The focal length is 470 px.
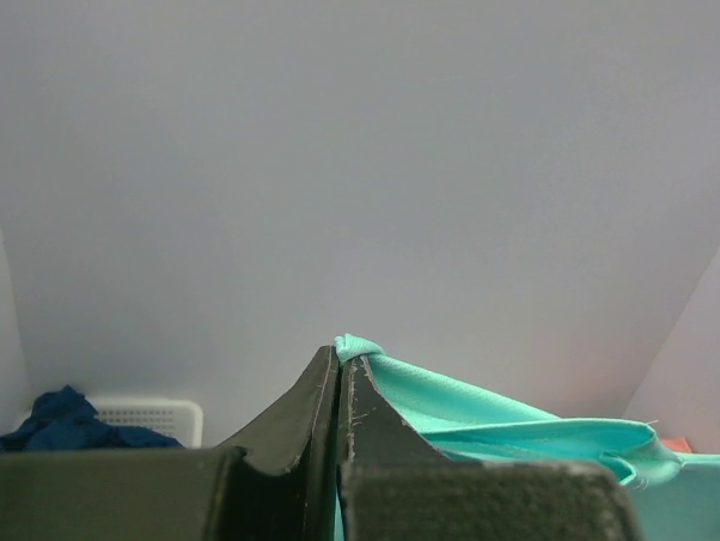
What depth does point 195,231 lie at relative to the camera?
661 millimetres

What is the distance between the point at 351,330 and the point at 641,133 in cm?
56.4

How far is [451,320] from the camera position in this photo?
83.4cm

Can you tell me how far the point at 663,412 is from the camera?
0.98 metres

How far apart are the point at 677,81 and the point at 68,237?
906 millimetres

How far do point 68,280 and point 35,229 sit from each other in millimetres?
83

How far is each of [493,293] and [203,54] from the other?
58.1 centimetres

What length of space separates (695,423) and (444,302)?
59.1 cm

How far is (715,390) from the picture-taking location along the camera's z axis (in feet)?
2.87

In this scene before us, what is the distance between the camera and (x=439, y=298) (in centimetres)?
80.3

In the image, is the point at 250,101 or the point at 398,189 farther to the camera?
the point at 398,189

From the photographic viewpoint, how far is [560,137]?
69.9cm

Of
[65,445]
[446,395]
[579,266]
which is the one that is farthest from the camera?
[579,266]

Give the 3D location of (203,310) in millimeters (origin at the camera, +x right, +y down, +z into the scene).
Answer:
(-242, 62, 725)

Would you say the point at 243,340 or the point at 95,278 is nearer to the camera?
the point at 95,278

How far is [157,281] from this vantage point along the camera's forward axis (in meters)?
0.69

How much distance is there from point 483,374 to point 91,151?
29.79 inches

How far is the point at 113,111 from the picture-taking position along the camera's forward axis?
0.57 meters

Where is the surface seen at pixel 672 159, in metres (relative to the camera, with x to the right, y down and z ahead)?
(0.519, -0.184, 0.760)

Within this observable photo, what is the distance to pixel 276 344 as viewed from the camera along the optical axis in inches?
30.75

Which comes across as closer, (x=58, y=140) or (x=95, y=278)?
(x=58, y=140)

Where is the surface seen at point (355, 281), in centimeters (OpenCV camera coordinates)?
(-0.6, 1.8, 75.3)

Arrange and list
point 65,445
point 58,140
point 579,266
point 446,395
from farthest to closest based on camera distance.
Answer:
point 579,266 → point 65,445 → point 58,140 → point 446,395
